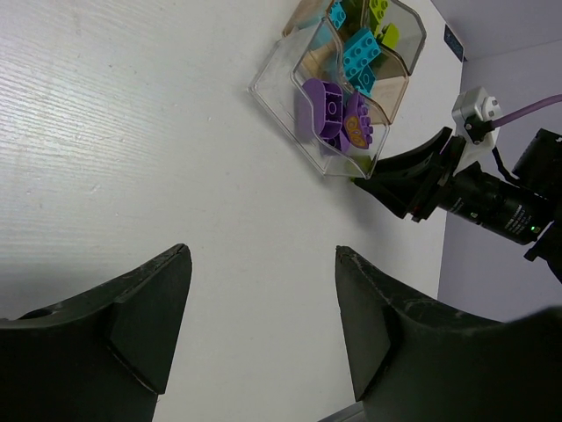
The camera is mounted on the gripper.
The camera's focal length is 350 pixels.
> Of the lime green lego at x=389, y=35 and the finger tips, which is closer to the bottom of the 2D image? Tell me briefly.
The finger tips are closer to the bottom edge than the lime green lego at x=389, y=35.
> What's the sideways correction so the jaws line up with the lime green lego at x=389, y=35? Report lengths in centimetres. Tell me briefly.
15.7 cm right.
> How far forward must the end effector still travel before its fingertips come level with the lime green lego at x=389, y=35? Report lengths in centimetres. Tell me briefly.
Approximately 39.7 cm.
